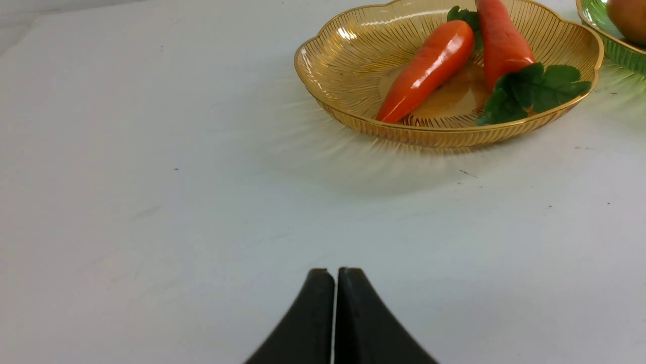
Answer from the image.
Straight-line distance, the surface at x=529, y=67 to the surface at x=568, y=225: 12.5 cm.
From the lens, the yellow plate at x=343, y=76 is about 42.6 cm away.
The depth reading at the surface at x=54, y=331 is 26.1 cm.
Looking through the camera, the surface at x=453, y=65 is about 39.4 cm away.
